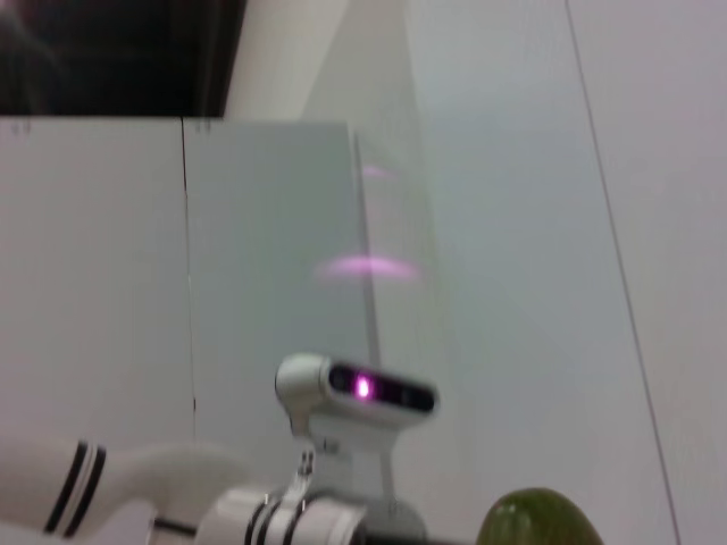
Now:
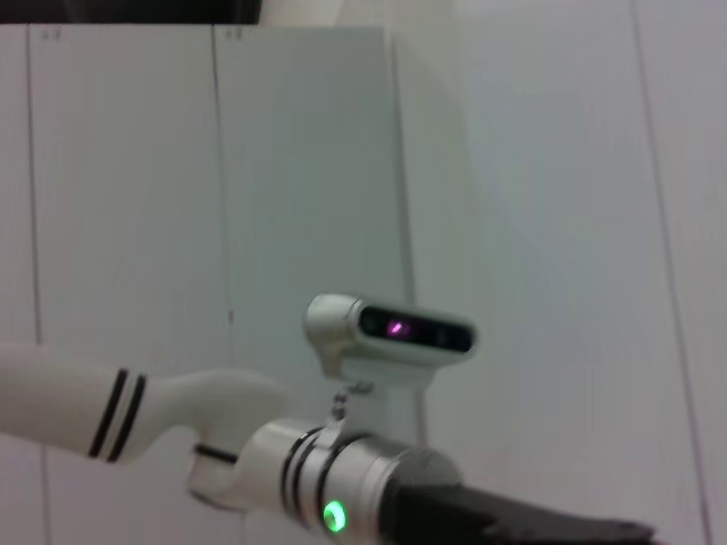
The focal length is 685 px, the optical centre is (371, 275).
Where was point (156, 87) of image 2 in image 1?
[124, 178]
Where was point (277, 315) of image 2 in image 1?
[243, 401]
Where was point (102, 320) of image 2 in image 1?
[60, 412]
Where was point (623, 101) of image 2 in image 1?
[580, 178]
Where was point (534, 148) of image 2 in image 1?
[497, 226]
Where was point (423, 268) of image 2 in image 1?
[391, 350]
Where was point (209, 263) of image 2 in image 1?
[174, 350]
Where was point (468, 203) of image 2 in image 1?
[435, 283]
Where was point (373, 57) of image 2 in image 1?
[337, 149]
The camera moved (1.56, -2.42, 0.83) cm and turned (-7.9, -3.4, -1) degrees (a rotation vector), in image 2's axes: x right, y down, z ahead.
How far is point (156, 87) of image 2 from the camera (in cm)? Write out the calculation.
In image 1: (124, 178)
Lens distortion: small
Without the rotation = (124, 178) rotated by (7.9, 3.4, 1) degrees = (165, 78)
Disparity in x = 165 − 156 = 9 px, too small to triangulate
Depth by eye ≈ 134.7 cm
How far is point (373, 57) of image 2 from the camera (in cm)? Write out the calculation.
In image 1: (337, 149)
Lens distortion: small
Without the rotation = (337, 149) rotated by (7.9, 3.4, 1) degrees = (380, 48)
Disparity in y = 48 − 57 = -9 px, too small to triangulate
Depth by eye ≈ 141.3 cm
